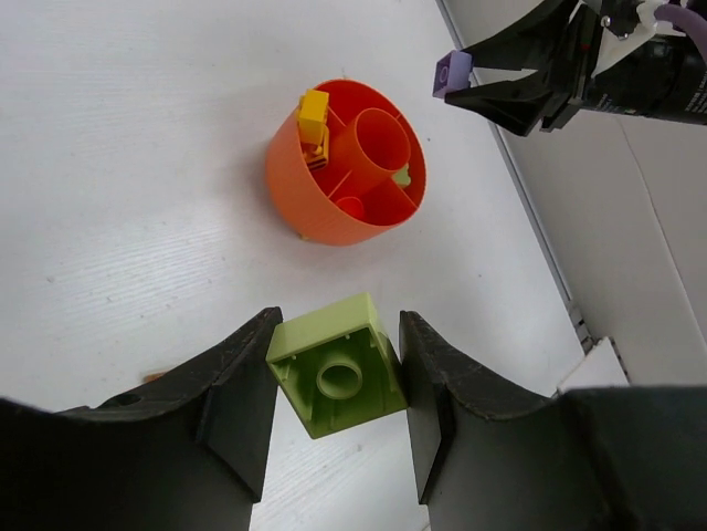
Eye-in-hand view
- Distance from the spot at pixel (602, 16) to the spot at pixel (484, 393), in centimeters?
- 27.4 cm
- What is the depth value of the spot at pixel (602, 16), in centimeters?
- 25.1 cm
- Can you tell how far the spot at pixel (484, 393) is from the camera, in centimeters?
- 7.6 cm
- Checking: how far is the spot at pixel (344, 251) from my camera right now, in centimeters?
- 48.2 cm
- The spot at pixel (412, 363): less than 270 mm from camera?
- yes
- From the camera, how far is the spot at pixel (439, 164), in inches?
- 24.1 in
